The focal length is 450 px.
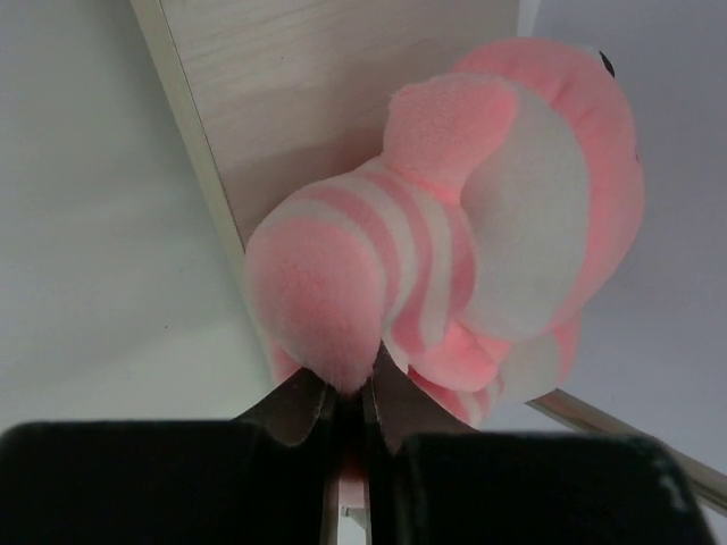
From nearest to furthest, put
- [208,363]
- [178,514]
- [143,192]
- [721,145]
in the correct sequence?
[178,514] → [143,192] → [208,363] → [721,145]

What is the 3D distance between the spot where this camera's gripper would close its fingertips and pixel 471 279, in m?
0.05

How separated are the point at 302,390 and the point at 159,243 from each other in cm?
14.0

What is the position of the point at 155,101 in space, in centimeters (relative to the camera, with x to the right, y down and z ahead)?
(-8.3, -7.0, 17.6)

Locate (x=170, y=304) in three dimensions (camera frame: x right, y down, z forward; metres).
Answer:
(-0.094, 0.014, 0.217)

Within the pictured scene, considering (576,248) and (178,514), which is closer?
(178,514)

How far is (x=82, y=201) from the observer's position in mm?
170

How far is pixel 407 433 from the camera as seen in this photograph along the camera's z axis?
0.227 ft

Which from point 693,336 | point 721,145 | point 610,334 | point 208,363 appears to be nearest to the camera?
point 208,363

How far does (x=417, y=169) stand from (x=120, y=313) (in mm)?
147

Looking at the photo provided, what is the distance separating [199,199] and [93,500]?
19.3 centimetres

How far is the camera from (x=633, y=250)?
412 mm

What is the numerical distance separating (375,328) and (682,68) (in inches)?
15.17

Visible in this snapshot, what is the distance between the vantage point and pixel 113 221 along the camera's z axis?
0.18 metres

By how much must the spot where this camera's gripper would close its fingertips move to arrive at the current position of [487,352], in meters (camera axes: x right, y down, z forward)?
(0.055, 0.012, 0.036)

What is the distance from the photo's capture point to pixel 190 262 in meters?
0.22

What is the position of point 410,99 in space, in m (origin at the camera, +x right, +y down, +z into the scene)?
(0.015, -0.058, 0.145)

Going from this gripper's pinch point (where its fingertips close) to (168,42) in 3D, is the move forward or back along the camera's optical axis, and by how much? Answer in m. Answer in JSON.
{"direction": "back", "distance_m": 0.022}

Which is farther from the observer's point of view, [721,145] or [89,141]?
[721,145]

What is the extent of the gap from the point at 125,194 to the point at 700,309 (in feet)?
1.53

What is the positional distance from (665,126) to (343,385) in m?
0.40

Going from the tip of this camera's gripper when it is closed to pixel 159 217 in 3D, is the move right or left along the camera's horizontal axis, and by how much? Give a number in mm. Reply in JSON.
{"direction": "left", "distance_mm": 86}

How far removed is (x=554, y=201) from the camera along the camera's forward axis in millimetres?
155

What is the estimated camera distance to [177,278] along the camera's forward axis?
0.705 feet

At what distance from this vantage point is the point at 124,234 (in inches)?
7.36

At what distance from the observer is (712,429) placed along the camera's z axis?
0.43 metres

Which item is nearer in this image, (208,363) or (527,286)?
(527,286)
